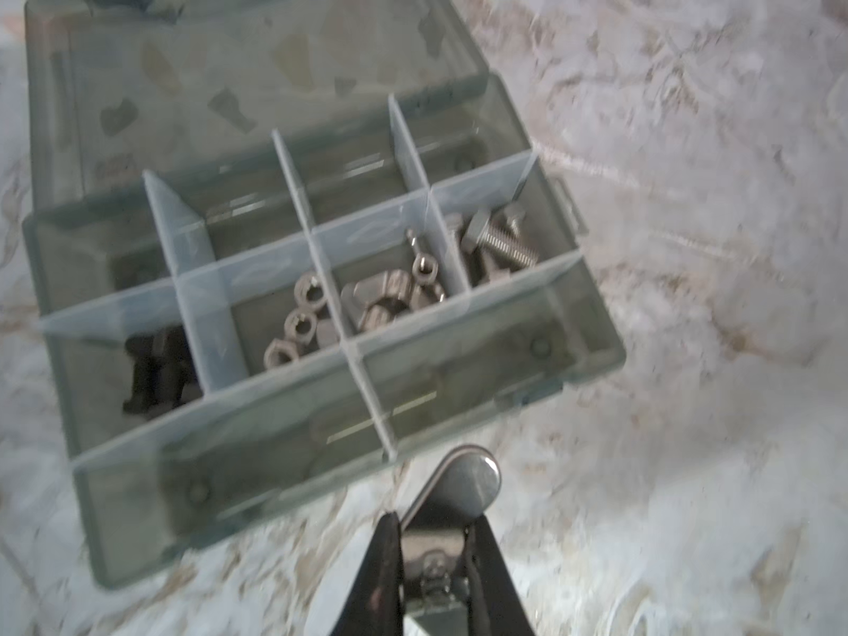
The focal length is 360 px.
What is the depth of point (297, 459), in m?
0.229
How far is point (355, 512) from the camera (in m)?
0.227
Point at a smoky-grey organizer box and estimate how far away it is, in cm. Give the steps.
Position in the image: (192, 248)
Edge pixels: (60, 405), (574, 209)
Span in pixels = sqrt((574 - 60)**2 + (405 - 209)**2) = 550 px
Physical span ~ 30.1 cm
Distance from the camera = focal length * physical span / span in pixels = 360 * 30.1 / 550 = 19.7 cm
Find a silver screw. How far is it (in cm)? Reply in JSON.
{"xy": [485, 235], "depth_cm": 22.6}
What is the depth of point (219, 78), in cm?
27.8
